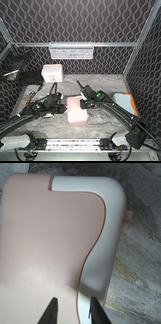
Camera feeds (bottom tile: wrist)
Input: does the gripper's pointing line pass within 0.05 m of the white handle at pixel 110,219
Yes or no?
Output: no
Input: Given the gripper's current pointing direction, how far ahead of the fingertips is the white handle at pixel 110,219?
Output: ~0.039 m
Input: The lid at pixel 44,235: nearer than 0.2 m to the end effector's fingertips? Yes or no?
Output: yes
